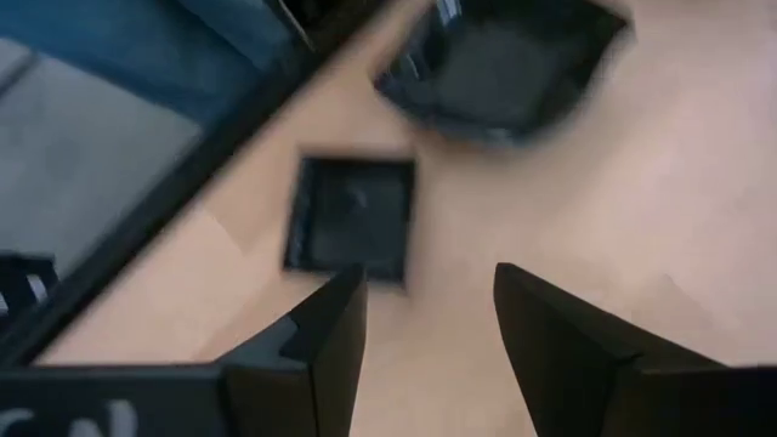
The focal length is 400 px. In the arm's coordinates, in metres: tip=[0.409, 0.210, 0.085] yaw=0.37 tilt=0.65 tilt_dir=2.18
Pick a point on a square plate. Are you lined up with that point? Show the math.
Square plate: pixel (352, 219)
Spot straight below the gripper: (441, 304)
Offset right in the image ≈ -0.043 m
Offset up in the image ≈ 0.044 m
Image right, in the arm's axes = (cos(yaw), sin(yaw)) = (cos(0.37), sin(0.37)) = (0.932, 0.362)
Image up, in the arm's axes = (-sin(yaw), cos(yaw)) = (-0.362, 0.932)
Move = offset right · image right + offset up · image up = -0.043 · (0.932, 0.362) + 0.044 · (-0.362, 0.932) = (-0.056, 0.025) m
Goal = tip + move = (0.409, 0.210) + (-0.056, 0.025) = (0.353, 0.235) m
Distance to move = √((-0.056)² + 0.025²) = 0.061 m
Lined up (within 0.02 m)? 0.061 ≥ 0.02, so no
